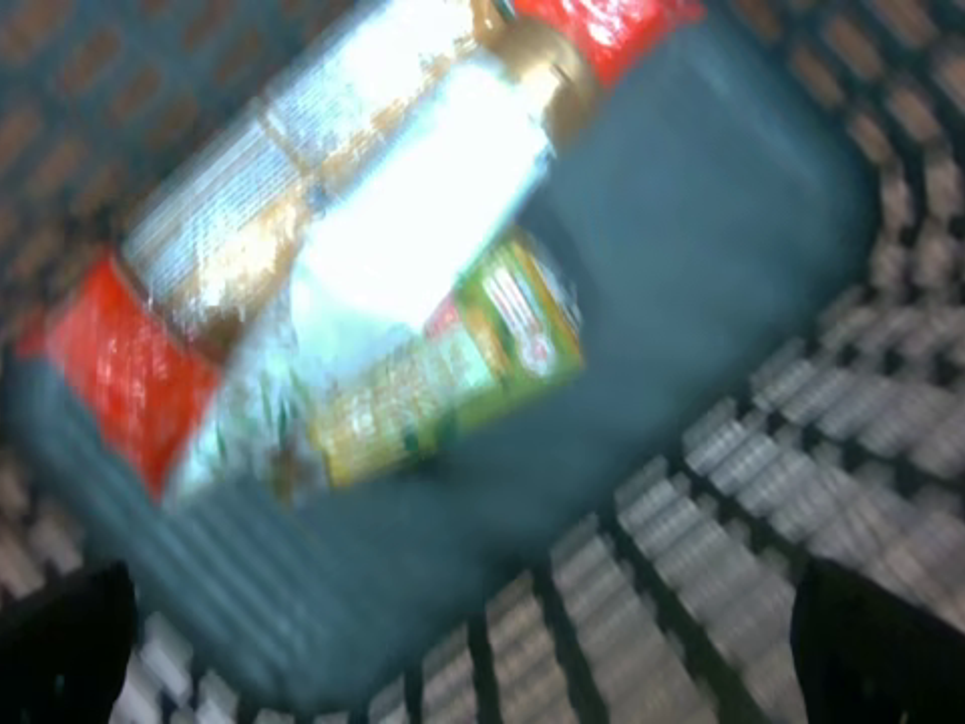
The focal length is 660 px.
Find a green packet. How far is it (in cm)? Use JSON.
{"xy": [493, 354], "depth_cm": 25.3}
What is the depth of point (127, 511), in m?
0.303
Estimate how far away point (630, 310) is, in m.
0.290
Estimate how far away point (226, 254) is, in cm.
26.5
